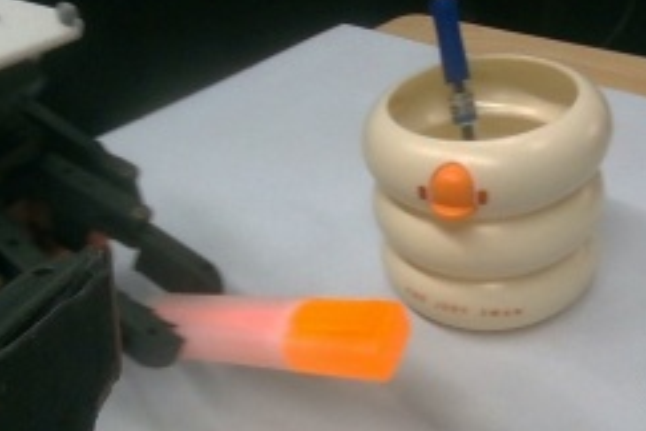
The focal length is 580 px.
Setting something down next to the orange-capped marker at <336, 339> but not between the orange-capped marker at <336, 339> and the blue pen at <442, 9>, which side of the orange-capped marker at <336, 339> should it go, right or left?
left
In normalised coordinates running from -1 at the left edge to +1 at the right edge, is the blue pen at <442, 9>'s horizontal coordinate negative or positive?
positive
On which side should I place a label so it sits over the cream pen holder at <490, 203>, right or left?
right
